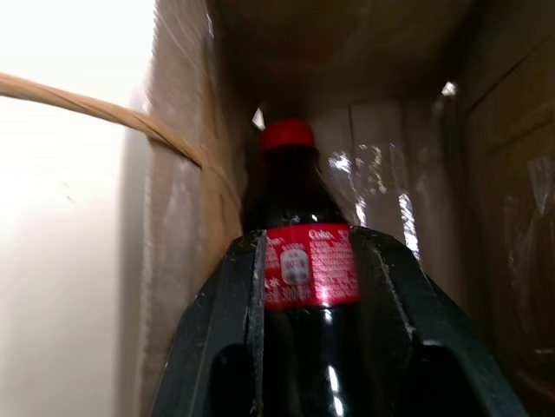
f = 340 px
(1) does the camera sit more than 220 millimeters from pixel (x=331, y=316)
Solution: No
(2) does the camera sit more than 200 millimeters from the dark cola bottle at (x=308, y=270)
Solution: No
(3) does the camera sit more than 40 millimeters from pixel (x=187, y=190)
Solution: Yes
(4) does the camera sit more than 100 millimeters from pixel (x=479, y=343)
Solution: No
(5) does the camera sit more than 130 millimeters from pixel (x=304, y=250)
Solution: No
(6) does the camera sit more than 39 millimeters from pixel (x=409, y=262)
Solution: Yes
